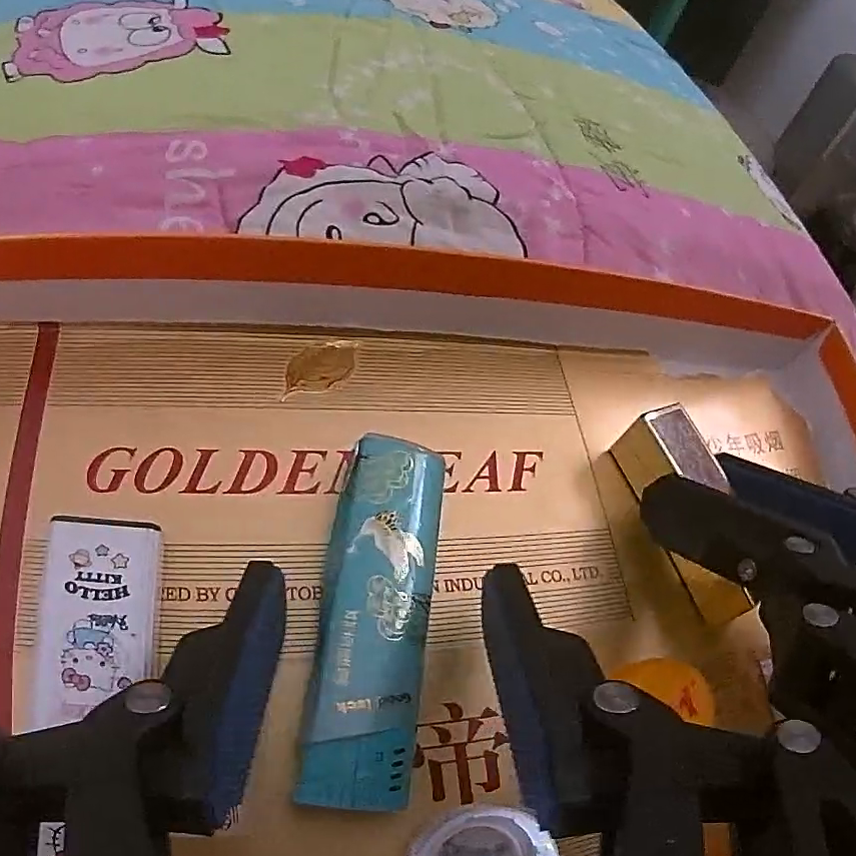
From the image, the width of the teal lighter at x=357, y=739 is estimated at 0.8 inches.
